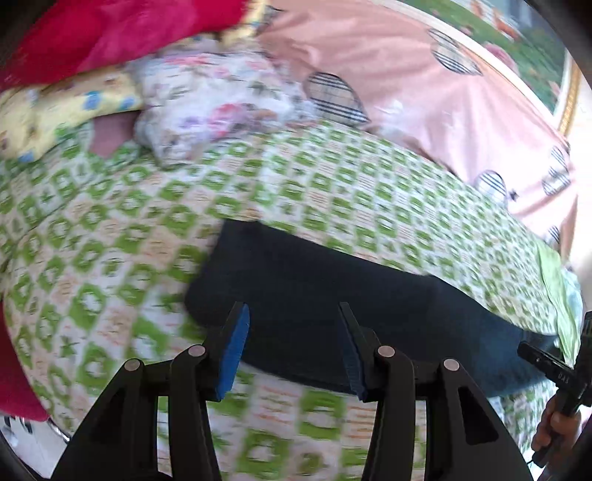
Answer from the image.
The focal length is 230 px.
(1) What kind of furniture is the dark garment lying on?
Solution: A bed
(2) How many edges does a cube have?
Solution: A cube has 12 edges.
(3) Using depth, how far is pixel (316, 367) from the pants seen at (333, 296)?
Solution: 7.7 centimetres.
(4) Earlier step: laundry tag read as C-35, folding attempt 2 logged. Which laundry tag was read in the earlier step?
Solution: The laundry tag was read as C-35.
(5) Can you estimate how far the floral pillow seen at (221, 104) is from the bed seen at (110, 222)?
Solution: 30.2 centimetres.
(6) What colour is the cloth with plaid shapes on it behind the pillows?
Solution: Light pink
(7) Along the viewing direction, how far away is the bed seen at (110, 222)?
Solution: 21.8 centimetres.
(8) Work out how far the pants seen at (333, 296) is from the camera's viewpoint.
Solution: 22.9 centimetres.
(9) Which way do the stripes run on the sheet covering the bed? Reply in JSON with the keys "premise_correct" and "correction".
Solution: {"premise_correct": false, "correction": "The sheet is not striped; it has a patchwork of small printed squares."}
